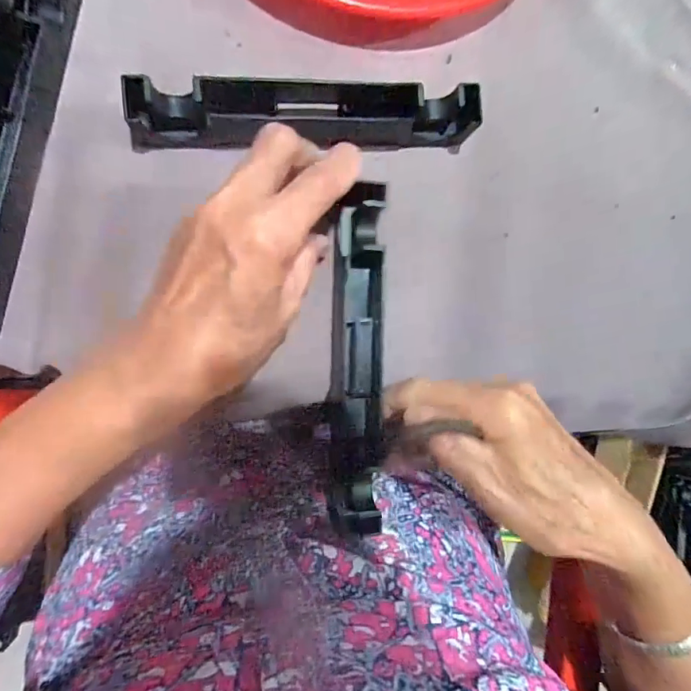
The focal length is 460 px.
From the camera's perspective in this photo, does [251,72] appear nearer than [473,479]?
No

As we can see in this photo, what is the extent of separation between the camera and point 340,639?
0.666 ft

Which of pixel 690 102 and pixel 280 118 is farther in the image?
pixel 690 102

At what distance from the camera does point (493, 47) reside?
301mm

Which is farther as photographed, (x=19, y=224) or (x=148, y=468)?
(x=148, y=468)

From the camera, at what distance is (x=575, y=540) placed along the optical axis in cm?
20.6

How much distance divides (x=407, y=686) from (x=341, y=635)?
3.4cm

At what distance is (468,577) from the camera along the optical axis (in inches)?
11.26

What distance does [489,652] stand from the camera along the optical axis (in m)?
0.227

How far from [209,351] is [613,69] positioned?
1.107 ft

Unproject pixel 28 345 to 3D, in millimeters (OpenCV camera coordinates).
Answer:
(-173, 0, 250)

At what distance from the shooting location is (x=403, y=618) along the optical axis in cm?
22.6

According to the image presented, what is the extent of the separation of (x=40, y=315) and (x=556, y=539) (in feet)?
0.935

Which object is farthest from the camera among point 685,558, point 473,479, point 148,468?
point 685,558

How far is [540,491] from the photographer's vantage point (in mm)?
208

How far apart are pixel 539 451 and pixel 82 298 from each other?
248 mm

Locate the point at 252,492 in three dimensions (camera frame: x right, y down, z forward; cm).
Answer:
(-6.0, 9.4, 29.3)

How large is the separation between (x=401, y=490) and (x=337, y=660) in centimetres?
13.7

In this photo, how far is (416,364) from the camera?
31.6cm

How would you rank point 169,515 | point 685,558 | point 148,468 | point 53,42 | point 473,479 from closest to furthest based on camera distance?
1. point 473,479
2. point 53,42
3. point 169,515
4. point 148,468
5. point 685,558

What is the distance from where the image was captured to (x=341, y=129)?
278 mm

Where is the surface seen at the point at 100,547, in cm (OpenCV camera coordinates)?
(-15.7, 13.0, 29.4)

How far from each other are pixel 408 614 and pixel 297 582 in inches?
2.27
